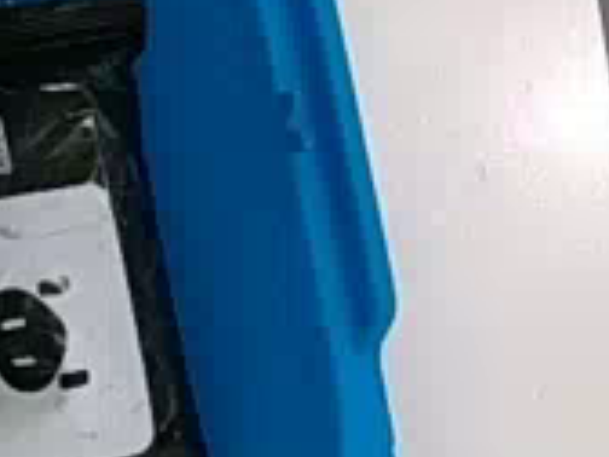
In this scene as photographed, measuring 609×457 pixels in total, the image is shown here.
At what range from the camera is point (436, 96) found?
0.293m

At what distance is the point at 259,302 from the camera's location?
0.196 m

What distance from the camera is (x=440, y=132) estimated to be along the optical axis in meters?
0.293

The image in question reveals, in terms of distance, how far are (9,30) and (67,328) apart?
0.259 ft

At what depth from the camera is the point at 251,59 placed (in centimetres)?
17.9

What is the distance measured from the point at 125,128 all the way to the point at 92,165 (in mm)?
17

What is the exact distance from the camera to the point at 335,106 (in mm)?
172

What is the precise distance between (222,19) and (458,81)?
0.137 meters

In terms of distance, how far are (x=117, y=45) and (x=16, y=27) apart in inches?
1.07

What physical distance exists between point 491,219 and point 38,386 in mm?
179

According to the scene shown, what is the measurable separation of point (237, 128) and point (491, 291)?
14.8 centimetres

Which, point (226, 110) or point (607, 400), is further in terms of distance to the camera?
point (607, 400)

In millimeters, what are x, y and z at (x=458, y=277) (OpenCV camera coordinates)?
(55, 18, 293)

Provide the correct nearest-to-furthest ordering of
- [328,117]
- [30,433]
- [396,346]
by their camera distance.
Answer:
[328,117] → [30,433] → [396,346]

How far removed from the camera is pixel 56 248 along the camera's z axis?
0.650 feet

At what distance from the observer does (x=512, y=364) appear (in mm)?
304

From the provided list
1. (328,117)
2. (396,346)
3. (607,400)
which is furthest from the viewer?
(607,400)

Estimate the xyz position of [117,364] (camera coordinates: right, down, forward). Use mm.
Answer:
(-50, 36, 204)

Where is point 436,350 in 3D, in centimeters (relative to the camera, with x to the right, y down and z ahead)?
(4.7, 4.4, 28.7)

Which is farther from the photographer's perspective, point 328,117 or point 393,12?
point 393,12

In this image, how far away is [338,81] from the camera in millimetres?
174

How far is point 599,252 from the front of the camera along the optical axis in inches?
13.02

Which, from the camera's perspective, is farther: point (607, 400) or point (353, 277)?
point (607, 400)
